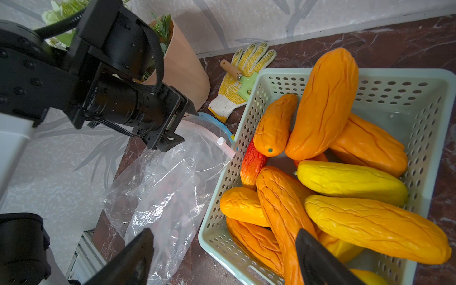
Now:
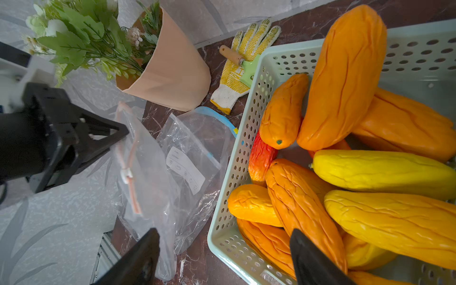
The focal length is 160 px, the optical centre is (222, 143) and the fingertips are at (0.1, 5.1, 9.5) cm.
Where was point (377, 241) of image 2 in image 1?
[344, 236]
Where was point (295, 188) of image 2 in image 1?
[281, 190]
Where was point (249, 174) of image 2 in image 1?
[240, 178]
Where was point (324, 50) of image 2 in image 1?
[311, 78]
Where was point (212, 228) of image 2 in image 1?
[204, 225]
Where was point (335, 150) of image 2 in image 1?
[315, 161]
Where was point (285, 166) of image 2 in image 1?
[273, 171]
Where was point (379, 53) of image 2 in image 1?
[352, 87]
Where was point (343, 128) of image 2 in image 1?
[323, 143]
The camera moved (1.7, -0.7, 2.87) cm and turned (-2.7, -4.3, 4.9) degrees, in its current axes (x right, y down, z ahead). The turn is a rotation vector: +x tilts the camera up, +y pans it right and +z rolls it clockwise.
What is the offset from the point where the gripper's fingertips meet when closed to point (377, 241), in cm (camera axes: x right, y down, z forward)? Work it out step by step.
Match in image 1: (344, 236)
Lens distortion: small
Without the rotation = (344, 236) rotated by (2.7, 4.3, -4.9) degrees = (368, 220)
Shift in y = 220 - 241 = -21 px
Pixels from centre = 220 - 143 = 77 px
Depth = (focal length × move down - pixels from centre × move ahead) / shift = (160 × (-0.7) - 77 × 2.87) / (-21) = (-112 - 220.99) / (-21) = -332.99 / (-21) = 15.9 cm
Right of the camera ≈ 15.4 cm
Down from the camera ≈ 9.1 cm
From the fingertips = (right, down, depth) - fingertips = (15.4, 9.1, 15.9) - (0.1, 5.1, 9.5) = (15.3, 4.0, 6.4) cm
Would the fingertips close on that exact spot? no
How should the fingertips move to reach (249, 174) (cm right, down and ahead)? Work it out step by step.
Match in image 1: (240, 178)
Lens distortion: small
Without the rotation = (240, 178) rotated by (2.7, 4.3, -4.9) degrees = (255, 168)
Shift in x = 255 - 249 = 6 px, too small to triangulate
Estimated depth ≈ 32.7 cm
Right of the camera ≈ 5.4 cm
Down from the camera ≈ 6.0 cm
From the fingertips = (right, down, depth) - fingertips = (5.4, 6.0, 32.7) - (0.1, 5.1, 9.5) = (5.3, 0.9, 23.2) cm
Would the fingertips close on that exact spot? no
